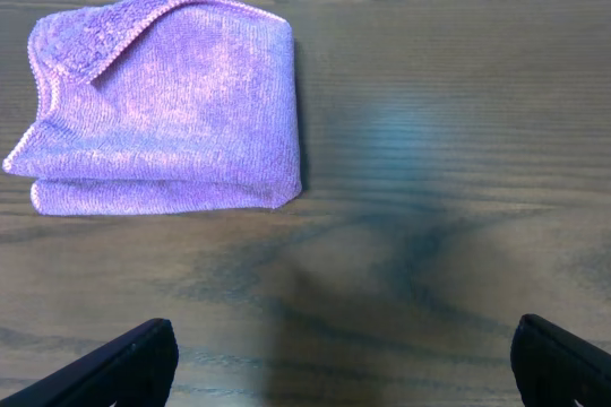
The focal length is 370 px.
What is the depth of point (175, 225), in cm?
21.1
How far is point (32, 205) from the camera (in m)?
0.216
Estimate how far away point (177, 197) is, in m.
0.202
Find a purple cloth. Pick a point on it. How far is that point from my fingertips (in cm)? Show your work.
Where the fingertips would meet: at (334, 334), depth: about 9.5 cm
Purple cloth: at (160, 136), depth: about 19.6 cm
Forward = object depth - fingertip depth = 19.6 - 9.5 = 10.1 cm
Right of the fingertips: about -9.5 cm
Down from the fingertips: about -7.1 cm
Distance = sqrt(forward^2 + right^2 + down^2) = sqrt(10.1^2 + (-9.5)^2 + (-7.1)^2) = 15.6 cm
